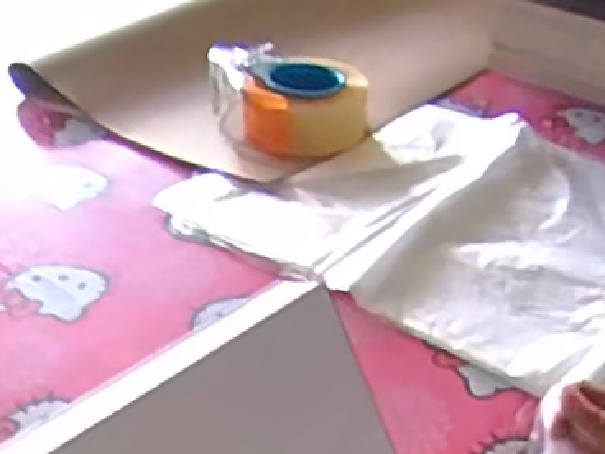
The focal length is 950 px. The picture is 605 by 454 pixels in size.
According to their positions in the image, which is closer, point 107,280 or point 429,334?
point 429,334

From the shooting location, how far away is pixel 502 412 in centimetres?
62.0

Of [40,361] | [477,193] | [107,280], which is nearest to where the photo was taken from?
[40,361]

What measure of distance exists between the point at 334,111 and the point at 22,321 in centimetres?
36.6

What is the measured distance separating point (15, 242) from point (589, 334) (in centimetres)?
46.0

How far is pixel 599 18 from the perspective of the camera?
862mm

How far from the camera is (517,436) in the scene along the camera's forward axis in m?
0.60

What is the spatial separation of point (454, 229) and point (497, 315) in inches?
4.05

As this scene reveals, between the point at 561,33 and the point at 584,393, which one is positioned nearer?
the point at 584,393

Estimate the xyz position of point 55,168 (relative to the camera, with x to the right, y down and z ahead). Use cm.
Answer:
(-22.8, -5.4, 88.5)

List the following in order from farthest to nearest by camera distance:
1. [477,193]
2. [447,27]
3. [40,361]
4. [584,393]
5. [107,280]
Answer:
1. [447,27]
2. [477,193]
3. [107,280]
4. [40,361]
5. [584,393]

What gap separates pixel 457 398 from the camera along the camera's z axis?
24.76 inches

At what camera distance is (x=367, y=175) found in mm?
862

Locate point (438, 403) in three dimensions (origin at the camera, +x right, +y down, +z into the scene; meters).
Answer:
(0.089, 0.116, 0.620)

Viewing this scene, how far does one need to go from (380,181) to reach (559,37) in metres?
0.24

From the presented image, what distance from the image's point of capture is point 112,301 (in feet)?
2.40

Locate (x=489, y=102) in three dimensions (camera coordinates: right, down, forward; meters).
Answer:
(0.197, -0.131, 0.999)

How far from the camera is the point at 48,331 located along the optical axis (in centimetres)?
69.6

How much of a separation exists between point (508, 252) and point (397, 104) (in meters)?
0.40

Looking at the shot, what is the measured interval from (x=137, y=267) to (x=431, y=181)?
0.28 meters

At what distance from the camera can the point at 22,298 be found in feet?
2.39

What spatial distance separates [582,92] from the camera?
986 millimetres

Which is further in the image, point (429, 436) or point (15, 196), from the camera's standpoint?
point (15, 196)
